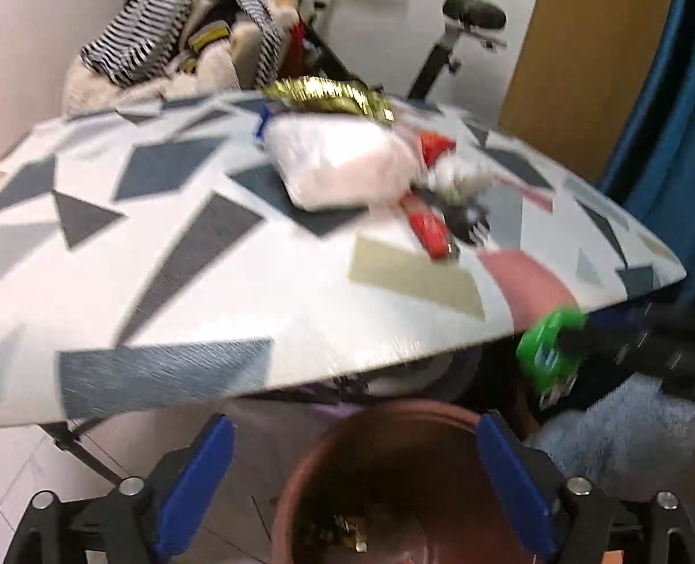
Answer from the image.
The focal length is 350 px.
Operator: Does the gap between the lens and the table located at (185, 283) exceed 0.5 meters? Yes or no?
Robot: no
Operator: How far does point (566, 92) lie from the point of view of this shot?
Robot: about 0.597 meters
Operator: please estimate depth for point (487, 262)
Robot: about 0.245 meters
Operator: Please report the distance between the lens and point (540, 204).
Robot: about 0.361 meters
